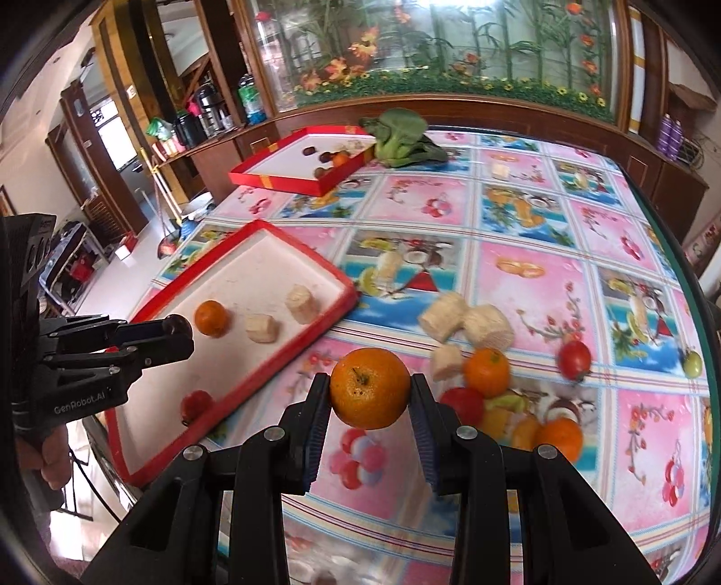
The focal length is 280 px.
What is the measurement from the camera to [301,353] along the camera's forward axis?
234 millimetres

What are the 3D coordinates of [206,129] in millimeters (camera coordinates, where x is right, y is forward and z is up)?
(-1009, 1242, 1128)

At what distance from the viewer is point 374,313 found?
24.7 centimetres

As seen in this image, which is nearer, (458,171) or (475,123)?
(458,171)

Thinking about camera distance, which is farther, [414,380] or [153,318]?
[153,318]

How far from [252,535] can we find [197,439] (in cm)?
19.1

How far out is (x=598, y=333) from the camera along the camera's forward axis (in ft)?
0.624

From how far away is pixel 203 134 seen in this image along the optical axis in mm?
1244

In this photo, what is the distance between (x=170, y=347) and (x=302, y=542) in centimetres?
15.7

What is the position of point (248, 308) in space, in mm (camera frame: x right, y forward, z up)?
(-125, 273, 1)

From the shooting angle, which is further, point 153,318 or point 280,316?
point 153,318

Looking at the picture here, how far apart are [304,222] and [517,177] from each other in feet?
1.110

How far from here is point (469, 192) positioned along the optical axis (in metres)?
0.344

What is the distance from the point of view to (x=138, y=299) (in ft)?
1.060

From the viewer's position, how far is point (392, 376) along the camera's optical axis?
0.344 ft

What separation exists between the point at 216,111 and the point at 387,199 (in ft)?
5.557

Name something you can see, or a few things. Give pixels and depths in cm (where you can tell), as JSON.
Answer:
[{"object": "small green fruit", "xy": [692, 363]}, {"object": "orange", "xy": [370, 392], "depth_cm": 10.1}, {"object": "leafy green vegetable", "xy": [399, 140], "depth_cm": 38.4}]

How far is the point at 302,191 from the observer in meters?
0.406
